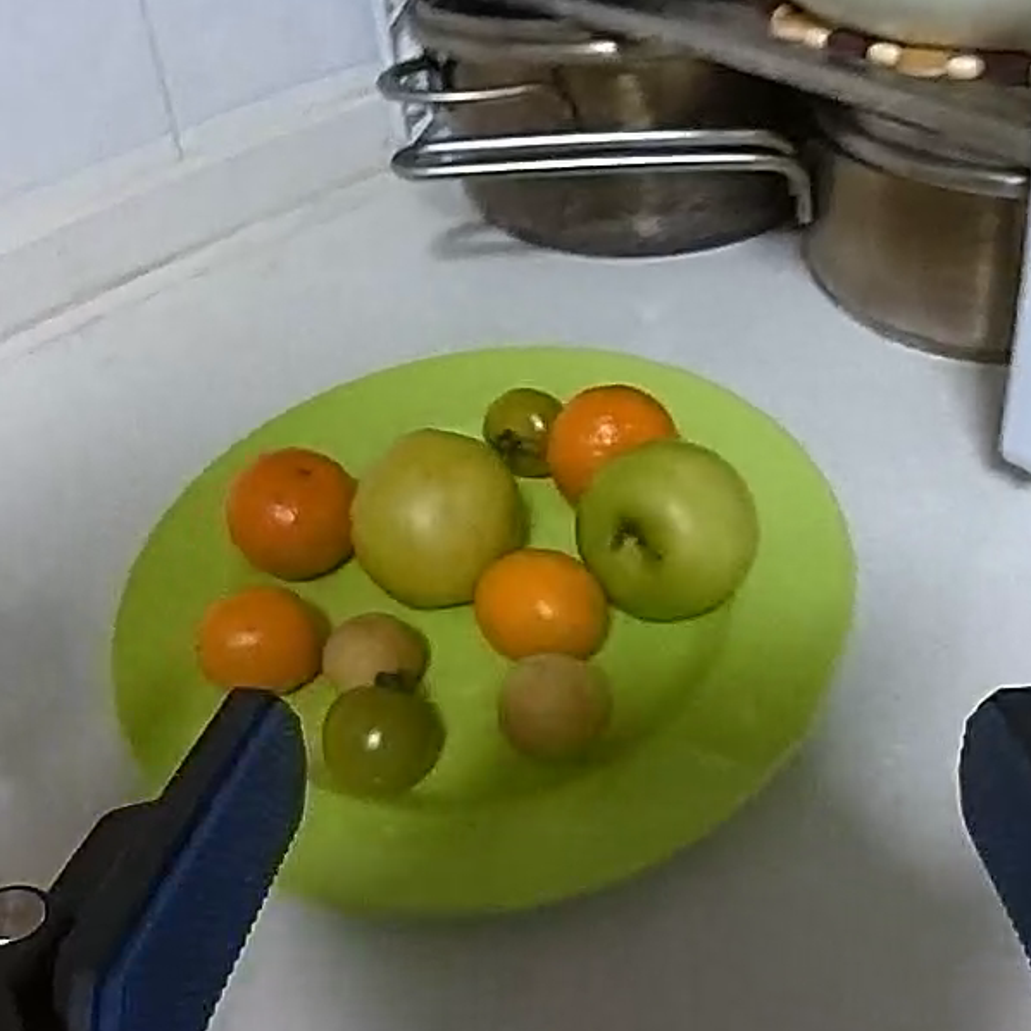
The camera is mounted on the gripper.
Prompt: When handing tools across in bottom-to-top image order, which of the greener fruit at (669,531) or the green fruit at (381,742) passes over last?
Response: The greener fruit.

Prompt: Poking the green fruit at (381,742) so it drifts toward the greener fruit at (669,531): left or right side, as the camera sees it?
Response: Left.

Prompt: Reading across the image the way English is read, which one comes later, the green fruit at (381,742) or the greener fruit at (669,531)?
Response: The greener fruit.

